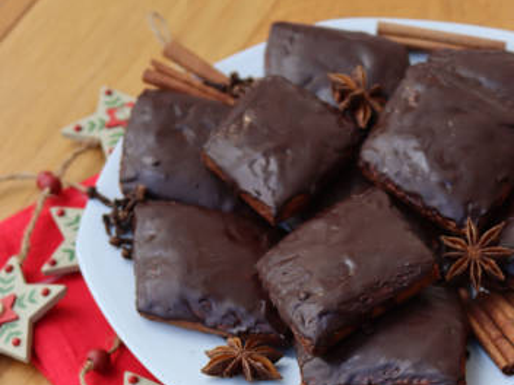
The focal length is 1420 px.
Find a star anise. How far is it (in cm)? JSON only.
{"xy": [244, 359], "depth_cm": 54.7}
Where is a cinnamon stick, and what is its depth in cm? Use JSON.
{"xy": [434, 37], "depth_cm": 64.2}
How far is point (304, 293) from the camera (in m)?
0.537
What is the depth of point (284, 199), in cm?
56.7
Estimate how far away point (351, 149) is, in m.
0.581
